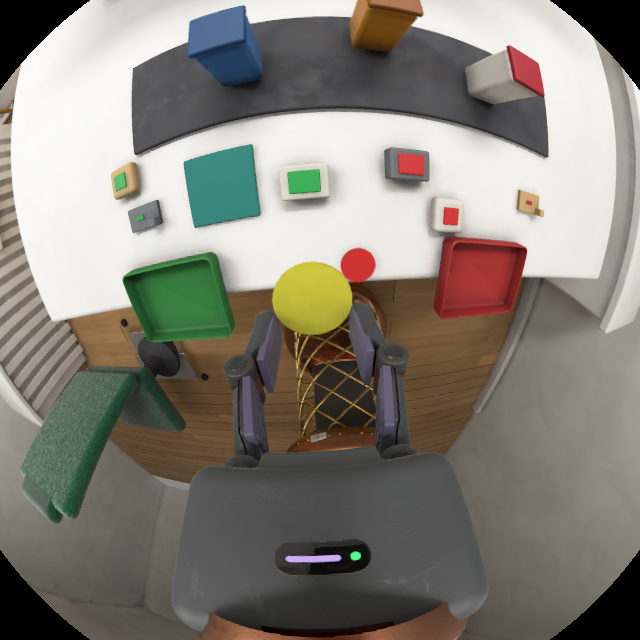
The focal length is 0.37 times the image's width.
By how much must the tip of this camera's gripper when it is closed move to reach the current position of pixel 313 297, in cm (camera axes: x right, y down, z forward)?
(-0.1, -2.2, -0.2)

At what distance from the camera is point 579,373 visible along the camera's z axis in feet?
2.733

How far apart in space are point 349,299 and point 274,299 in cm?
4.3

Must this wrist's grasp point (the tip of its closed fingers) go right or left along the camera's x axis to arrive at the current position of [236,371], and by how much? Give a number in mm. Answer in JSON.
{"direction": "left", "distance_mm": 33}

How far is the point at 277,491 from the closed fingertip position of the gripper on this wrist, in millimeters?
97

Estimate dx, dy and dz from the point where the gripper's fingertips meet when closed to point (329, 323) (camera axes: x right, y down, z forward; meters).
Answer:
(0.009, -0.008, 0.008)

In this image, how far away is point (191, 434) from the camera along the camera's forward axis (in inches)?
82.16

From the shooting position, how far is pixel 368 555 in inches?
1.15

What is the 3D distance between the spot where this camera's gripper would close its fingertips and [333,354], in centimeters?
114.3

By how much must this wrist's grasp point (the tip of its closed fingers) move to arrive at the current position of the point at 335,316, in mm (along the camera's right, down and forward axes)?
(12, -12, 5)

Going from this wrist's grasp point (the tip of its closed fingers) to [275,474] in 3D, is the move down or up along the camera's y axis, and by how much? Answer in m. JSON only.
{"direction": "down", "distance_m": 0.028}

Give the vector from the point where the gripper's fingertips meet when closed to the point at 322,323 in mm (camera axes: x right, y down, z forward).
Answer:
(4, -8, 7)

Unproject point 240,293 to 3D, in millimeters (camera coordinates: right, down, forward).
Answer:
(-440, -147, 1261)

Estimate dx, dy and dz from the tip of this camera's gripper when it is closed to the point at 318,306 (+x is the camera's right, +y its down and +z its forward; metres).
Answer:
(0.002, -0.017, 0.001)

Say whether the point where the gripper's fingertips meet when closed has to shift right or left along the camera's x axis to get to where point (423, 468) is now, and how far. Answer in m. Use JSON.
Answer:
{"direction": "right", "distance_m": 0.027}

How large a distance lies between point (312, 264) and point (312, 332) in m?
0.044

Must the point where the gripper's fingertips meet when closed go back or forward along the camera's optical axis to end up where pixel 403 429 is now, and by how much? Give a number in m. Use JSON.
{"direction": "back", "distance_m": 0.061}

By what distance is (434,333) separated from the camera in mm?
1479

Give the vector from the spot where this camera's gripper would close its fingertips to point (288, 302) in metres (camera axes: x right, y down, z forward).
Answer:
(-0.015, -0.020, -0.001)

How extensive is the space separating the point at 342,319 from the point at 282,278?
44 mm
